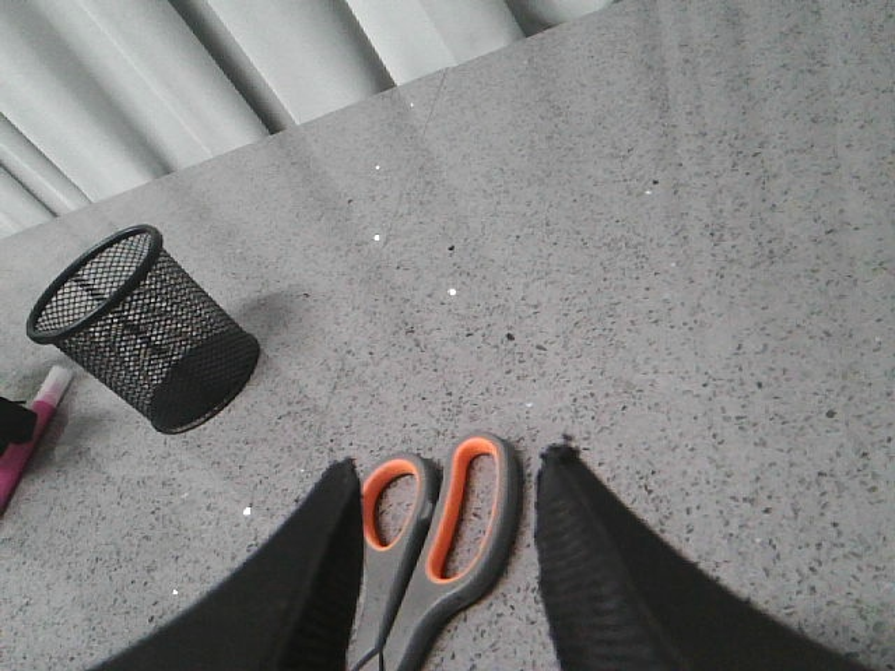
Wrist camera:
Relative to the gripper, the scissors near x=411, y=600 is on the left.
Counting only the direction the gripper points, the scissors near x=411, y=600 is ahead of the jaw tips by eleven centimetres.
In the camera picture, the vertical way to aim at the scissors near x=411, y=600 is down.
